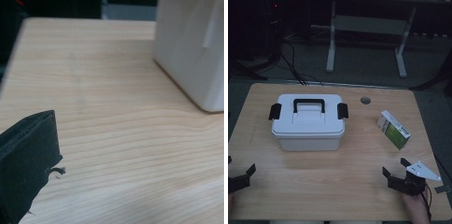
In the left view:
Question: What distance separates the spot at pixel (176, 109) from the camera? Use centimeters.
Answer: ~22.1 centimeters

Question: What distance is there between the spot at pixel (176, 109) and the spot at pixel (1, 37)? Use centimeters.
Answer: ~124.7 centimeters

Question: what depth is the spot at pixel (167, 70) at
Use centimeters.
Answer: ~27.5 centimeters

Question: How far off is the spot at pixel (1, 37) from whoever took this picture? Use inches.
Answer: ~46.9 inches

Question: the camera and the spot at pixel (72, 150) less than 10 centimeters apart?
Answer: no

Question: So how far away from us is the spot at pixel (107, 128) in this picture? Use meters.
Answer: ~0.195 meters

